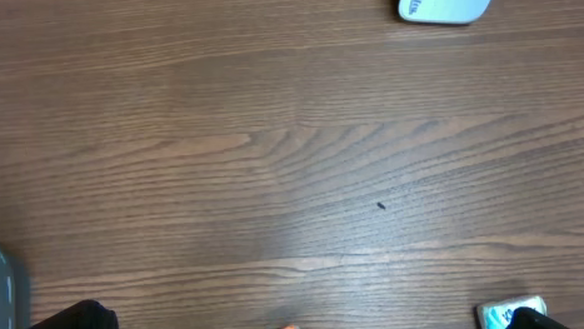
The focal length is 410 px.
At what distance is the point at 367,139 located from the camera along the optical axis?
15.63 inches

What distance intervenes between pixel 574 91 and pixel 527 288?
211 millimetres

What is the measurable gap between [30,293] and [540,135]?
0.501 metres

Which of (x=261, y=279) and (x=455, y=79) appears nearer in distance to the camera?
(x=261, y=279)

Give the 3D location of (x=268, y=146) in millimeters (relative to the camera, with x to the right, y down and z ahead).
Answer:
(-22, -16, 396)

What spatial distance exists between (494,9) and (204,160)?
0.349m

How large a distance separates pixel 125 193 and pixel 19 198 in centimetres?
9.9

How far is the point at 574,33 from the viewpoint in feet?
1.412

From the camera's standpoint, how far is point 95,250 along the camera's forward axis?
0.369 meters

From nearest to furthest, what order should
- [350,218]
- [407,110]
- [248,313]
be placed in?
[248,313] < [350,218] < [407,110]

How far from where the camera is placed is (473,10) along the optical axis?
1.339ft

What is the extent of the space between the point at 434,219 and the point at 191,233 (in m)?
0.225

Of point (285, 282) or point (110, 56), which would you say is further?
point (110, 56)

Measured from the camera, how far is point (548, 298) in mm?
353

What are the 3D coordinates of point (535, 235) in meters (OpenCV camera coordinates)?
(0.229, 0.067, 0.369)

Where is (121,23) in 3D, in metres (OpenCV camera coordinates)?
(-0.178, -0.147, 0.437)

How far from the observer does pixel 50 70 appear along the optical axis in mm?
422

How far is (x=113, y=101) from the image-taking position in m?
0.411

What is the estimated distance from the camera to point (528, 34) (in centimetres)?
43.0

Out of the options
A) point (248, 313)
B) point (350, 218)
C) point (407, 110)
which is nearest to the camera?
point (248, 313)

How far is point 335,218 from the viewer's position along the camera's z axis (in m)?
0.375

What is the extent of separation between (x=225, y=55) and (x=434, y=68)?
21.6cm
